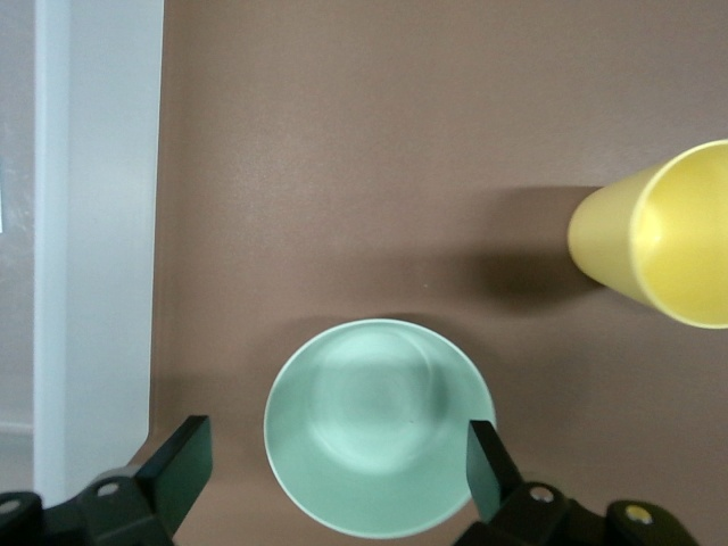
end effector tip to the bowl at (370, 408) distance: 10.4cm
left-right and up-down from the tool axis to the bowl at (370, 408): 1.2cm right / 2.6cm down
